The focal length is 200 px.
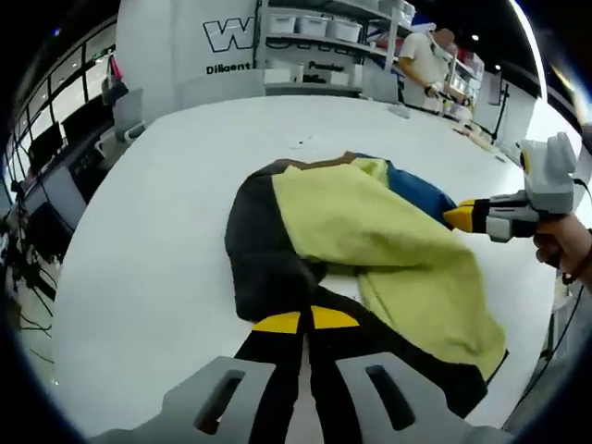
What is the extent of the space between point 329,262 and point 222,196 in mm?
163

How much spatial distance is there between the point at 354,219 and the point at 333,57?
288.7 centimetres

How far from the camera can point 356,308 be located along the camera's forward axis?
0.131m

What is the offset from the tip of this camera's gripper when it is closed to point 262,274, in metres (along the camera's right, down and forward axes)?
(-0.024, -0.014, 0.009)

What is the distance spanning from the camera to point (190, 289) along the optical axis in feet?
0.500

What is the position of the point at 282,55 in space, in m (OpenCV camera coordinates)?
(-0.220, -2.052, 1.756)

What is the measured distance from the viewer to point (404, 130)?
0.533 meters

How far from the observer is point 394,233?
0.498 feet

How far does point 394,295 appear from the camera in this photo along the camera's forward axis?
0.146 meters

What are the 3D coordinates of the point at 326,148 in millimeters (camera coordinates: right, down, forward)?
(51, -141, 358)

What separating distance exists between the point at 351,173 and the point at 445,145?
0.599 meters

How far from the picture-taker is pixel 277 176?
20.1cm

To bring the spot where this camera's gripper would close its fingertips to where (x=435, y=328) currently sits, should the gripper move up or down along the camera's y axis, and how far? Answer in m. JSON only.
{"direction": "down", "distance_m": 0.045}

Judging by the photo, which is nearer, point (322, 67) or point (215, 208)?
point (215, 208)

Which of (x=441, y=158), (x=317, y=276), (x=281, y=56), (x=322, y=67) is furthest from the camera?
(x=322, y=67)

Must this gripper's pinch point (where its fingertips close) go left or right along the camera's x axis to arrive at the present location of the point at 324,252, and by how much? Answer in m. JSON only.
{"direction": "right", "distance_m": 0.022}

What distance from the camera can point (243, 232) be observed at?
0.525 ft

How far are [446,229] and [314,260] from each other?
0.134 metres

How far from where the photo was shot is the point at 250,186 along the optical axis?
0.633ft

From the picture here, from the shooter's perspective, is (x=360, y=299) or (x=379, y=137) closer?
(x=360, y=299)

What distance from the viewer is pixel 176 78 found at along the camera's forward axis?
4.724 feet

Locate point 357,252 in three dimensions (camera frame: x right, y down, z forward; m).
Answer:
(0.048, 0.025, 0.159)

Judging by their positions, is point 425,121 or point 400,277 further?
point 425,121

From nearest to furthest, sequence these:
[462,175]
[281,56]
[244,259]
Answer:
[244,259] < [462,175] < [281,56]

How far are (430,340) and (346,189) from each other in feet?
0.546

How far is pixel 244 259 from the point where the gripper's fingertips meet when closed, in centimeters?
5.0

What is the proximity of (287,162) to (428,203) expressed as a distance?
0.184m
